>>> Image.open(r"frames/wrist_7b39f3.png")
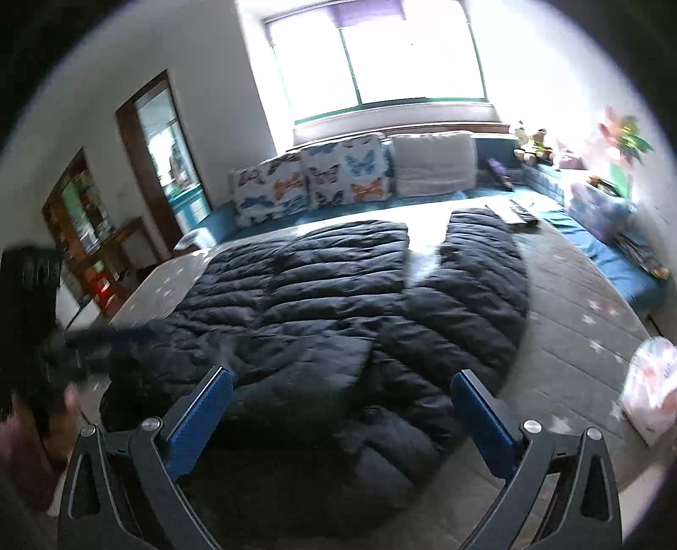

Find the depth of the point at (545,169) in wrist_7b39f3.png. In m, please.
1.19 meters
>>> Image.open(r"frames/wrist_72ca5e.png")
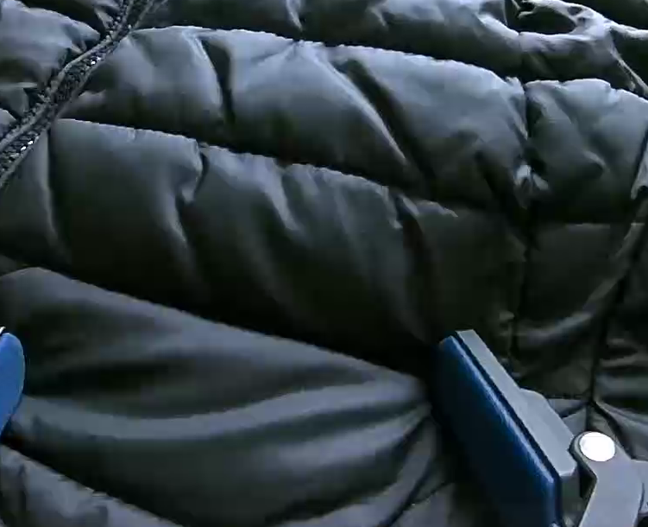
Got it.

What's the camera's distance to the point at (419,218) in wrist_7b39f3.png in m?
0.53 meters
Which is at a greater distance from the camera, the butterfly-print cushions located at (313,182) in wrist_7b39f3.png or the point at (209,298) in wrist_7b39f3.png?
The butterfly-print cushions located at (313,182) in wrist_7b39f3.png
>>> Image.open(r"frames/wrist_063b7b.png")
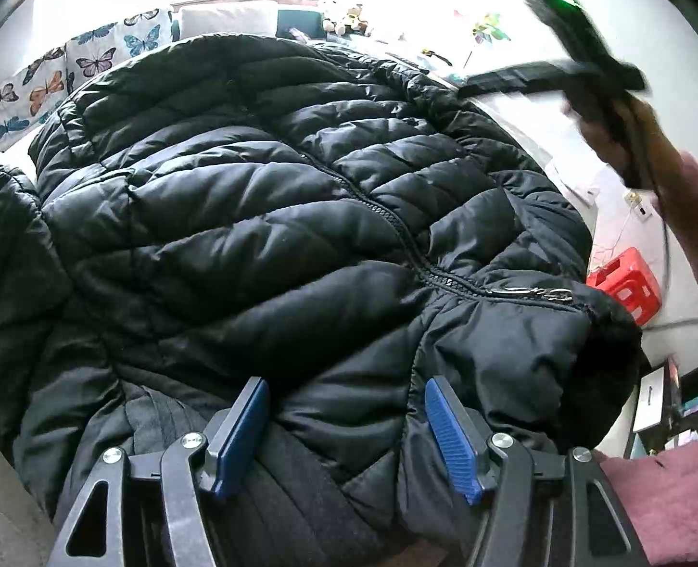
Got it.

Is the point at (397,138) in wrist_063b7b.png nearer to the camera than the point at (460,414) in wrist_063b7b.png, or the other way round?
The point at (460,414) in wrist_063b7b.png
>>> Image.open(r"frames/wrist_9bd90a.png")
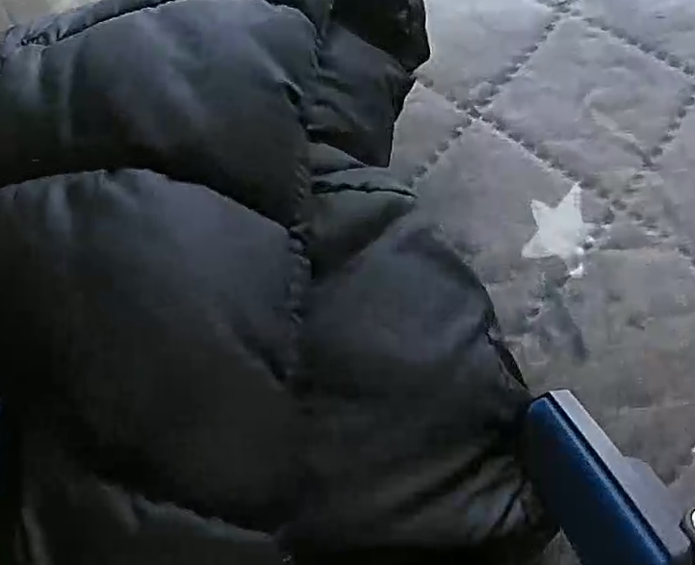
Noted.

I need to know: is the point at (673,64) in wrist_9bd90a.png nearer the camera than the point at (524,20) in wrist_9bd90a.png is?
Yep
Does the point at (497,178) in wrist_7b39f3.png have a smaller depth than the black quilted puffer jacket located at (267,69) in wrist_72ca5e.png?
Nope
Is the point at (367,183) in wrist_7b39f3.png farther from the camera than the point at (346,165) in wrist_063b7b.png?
Yep
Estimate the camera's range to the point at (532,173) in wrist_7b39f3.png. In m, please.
1.37 meters
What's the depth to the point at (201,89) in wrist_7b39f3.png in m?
1.42 meters
